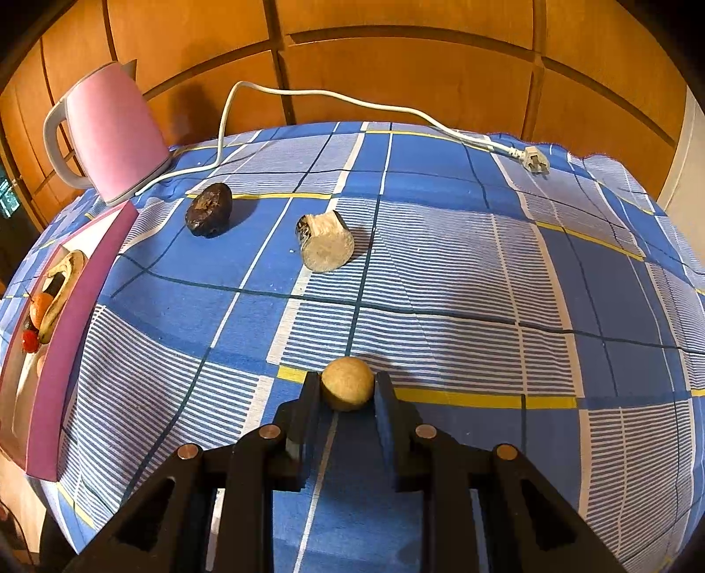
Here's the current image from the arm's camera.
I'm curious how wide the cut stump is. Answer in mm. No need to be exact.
31 millimeters.
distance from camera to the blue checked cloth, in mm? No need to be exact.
162 millimeters.
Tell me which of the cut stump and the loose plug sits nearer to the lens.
The cut stump.
